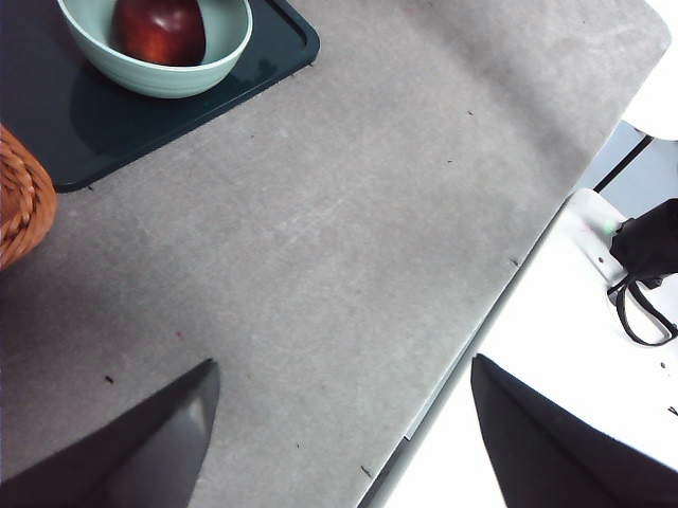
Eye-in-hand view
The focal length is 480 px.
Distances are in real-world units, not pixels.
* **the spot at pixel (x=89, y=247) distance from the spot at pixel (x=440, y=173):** 284 mm
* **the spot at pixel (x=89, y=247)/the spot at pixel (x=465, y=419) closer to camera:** The spot at pixel (x=89, y=247)
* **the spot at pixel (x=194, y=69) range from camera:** 308 mm
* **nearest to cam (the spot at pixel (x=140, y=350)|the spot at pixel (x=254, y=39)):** The spot at pixel (x=140, y=350)
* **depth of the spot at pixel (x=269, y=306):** 319 mm
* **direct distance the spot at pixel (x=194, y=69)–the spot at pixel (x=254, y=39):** 119 mm
